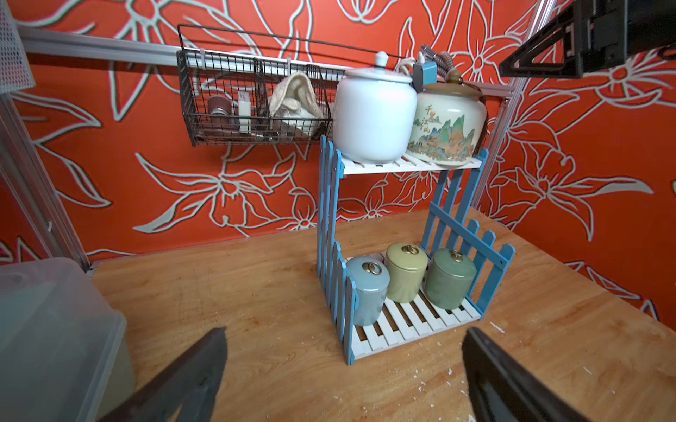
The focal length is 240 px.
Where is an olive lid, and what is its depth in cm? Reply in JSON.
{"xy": [407, 255], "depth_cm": 45.1}
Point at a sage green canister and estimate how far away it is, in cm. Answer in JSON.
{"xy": [451, 273], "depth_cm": 43.7}
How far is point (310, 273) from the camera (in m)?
0.537
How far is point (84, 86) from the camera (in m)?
0.402
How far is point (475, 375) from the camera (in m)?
0.082
